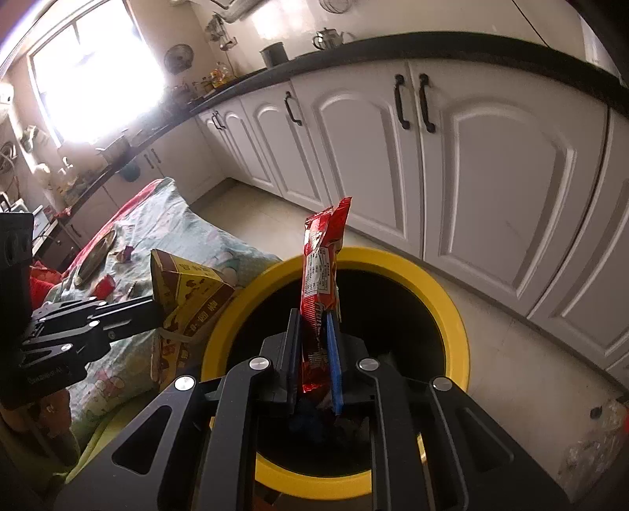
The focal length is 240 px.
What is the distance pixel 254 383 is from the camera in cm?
7.1

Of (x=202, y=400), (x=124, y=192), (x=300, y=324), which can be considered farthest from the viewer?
(x=124, y=192)

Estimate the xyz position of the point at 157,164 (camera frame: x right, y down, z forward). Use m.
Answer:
(-1.112, -0.665, 1.364)

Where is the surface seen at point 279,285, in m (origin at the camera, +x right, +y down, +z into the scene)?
(-0.042, 0.035, 0.303)

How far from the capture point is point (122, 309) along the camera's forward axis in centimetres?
11.2

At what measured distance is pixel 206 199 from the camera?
173.2 centimetres

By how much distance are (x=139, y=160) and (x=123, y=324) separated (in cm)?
175.2

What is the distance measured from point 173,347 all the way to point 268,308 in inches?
6.73

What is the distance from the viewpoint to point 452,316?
0.192m

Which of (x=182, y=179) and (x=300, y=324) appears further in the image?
(x=182, y=179)

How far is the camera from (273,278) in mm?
300

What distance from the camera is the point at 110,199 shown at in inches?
47.90

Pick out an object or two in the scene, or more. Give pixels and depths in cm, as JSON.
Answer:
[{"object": "red wrapper", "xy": [322, 275], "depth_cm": 13.0}, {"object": "yellow bin", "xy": [452, 311], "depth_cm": 19.5}]

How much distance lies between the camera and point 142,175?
4.328 feet

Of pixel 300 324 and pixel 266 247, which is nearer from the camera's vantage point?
pixel 300 324

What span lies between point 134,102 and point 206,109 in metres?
1.083

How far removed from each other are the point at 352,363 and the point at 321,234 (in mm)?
82

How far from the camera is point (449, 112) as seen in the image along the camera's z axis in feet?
1.124
